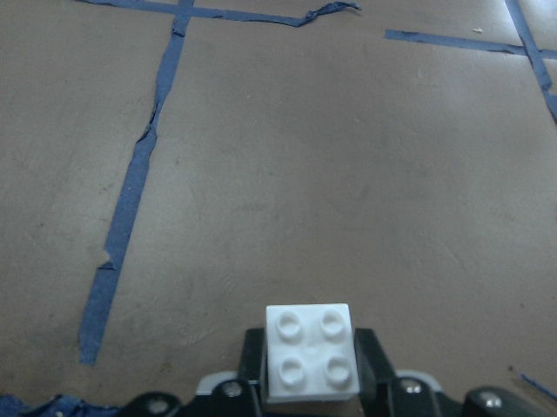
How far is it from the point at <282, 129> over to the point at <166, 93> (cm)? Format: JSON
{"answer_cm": 6.9}

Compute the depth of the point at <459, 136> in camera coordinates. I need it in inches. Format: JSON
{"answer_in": 9.1}

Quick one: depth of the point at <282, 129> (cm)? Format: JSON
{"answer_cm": 22.1}

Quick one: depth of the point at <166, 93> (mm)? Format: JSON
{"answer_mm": 227}

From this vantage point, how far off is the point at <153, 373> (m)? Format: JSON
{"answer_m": 0.153}

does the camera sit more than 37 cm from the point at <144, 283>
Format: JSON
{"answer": false}

